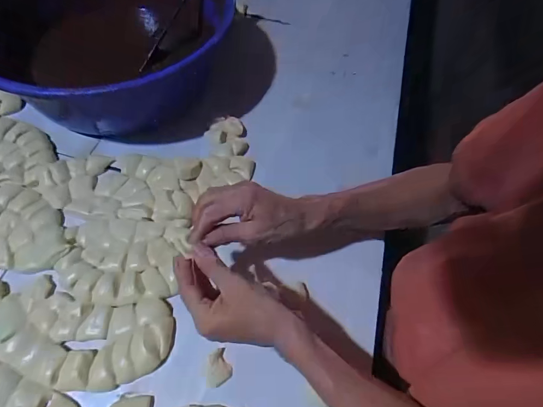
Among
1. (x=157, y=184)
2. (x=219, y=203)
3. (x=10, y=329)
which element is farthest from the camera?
(x=157, y=184)

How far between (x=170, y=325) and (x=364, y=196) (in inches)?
11.37

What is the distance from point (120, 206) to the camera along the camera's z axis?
0.50 m

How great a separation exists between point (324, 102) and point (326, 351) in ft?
1.92

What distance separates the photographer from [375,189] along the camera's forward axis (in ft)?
1.36

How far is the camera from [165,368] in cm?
40.1

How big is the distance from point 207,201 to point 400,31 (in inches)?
57.18

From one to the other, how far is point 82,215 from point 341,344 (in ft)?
1.34

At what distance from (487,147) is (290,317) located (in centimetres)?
28.7

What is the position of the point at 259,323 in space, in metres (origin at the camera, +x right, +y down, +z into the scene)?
(-0.012, 0.116, 0.322)

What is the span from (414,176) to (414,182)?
0.035ft

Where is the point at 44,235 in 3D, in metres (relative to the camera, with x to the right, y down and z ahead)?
(-0.321, 0.045, 0.463)

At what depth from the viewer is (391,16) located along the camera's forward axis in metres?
1.39

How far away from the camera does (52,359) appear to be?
0.39 m

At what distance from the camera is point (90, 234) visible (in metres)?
0.48

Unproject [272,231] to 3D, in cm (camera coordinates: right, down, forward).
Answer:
(0.0, 3.1, 36.1)

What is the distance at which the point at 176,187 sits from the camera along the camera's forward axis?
50.7 centimetres

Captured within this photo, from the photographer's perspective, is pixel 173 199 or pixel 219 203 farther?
pixel 173 199

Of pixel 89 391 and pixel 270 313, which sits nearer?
pixel 270 313

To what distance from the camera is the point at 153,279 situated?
445mm

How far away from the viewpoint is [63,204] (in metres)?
0.50

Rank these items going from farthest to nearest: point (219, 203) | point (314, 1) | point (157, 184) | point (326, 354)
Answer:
point (314, 1)
point (157, 184)
point (219, 203)
point (326, 354)

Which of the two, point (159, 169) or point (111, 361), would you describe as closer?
point (111, 361)
